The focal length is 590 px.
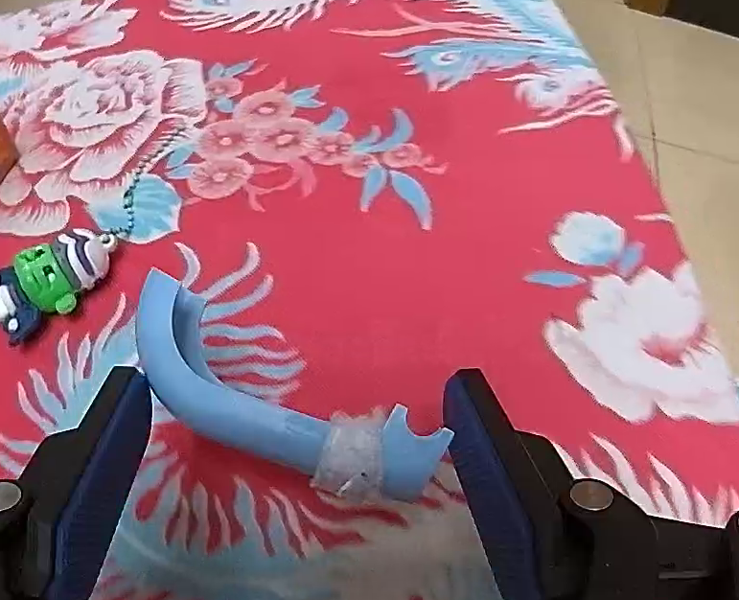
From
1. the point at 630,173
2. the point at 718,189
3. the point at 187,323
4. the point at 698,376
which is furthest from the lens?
the point at 718,189

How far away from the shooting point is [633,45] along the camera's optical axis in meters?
1.133

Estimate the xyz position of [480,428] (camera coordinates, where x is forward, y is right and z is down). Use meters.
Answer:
(0.101, 0.019, 0.023)

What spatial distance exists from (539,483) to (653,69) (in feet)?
4.171

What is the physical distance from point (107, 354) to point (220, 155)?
0.086m

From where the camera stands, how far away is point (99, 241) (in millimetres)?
174

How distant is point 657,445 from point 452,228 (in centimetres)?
9.4

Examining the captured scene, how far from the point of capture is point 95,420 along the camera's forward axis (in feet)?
0.309

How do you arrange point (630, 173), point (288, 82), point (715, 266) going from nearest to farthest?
1. point (630, 173)
2. point (288, 82)
3. point (715, 266)

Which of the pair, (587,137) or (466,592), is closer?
(466,592)

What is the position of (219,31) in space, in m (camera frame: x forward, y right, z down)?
(0.254, -0.070, -0.127)

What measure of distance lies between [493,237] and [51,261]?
14.0cm

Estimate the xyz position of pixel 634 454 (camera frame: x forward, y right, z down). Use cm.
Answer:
(15.0, 7.4, 4.4)

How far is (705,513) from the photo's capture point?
0.139 m

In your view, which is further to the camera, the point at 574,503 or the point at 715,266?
the point at 715,266

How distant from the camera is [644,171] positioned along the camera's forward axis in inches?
8.04

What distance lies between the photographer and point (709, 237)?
0.876 metres

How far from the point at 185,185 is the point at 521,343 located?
0.127 meters

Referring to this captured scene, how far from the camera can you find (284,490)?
14.8 centimetres

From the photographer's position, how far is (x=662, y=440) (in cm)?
15.2

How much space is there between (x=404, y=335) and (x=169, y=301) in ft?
0.243

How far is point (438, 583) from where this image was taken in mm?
135

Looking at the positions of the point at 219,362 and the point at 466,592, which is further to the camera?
the point at 219,362
